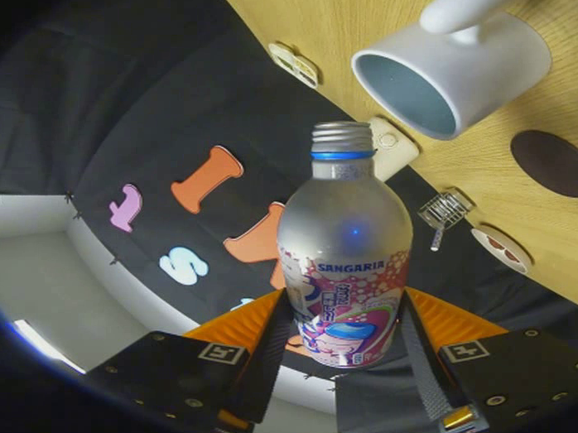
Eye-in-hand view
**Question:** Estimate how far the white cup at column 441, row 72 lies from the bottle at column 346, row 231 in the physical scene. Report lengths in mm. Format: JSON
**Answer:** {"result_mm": 87}

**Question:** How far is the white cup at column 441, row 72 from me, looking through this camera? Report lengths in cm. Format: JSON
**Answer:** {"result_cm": 8.9}

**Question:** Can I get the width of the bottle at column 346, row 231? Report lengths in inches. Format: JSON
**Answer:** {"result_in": 2.2}

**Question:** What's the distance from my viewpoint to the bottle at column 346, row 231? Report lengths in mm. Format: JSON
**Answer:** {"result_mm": 103}

